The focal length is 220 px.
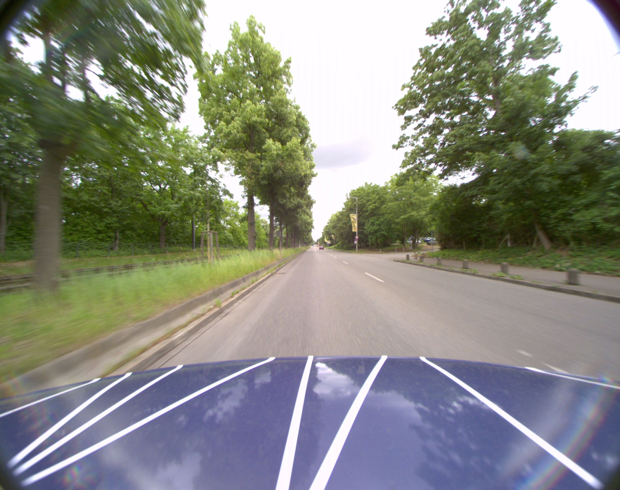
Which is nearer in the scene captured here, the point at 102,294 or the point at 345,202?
the point at 102,294

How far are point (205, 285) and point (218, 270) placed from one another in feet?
6.58

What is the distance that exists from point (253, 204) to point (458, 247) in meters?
19.0

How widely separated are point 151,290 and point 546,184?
18.0 metres

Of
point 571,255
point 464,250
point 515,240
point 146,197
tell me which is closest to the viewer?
point 571,255

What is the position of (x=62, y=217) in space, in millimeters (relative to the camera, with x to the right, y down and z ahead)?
(-19620, -2399, 17195)

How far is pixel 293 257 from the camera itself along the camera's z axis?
2904cm

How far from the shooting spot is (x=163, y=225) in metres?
26.9

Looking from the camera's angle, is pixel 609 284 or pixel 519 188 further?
pixel 519 188

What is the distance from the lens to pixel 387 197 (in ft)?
125

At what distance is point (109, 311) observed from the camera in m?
4.03

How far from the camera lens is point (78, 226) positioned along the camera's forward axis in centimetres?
1801

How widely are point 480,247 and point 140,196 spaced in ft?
105

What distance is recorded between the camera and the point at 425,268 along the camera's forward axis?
15.1 m

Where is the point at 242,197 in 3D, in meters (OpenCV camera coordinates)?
(-4.79, -3.51, 15.20)

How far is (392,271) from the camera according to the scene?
13.6 metres

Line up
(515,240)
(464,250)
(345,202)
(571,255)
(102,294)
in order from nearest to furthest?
(102,294) → (571,255) → (515,240) → (464,250) → (345,202)

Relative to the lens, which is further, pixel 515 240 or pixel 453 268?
pixel 515 240

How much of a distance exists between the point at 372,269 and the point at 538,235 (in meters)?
9.73

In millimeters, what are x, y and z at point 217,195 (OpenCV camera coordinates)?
(-4318, -2367, 9974)

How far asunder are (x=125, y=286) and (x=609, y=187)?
18721mm

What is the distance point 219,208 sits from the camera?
10.3m

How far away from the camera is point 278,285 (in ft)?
30.9
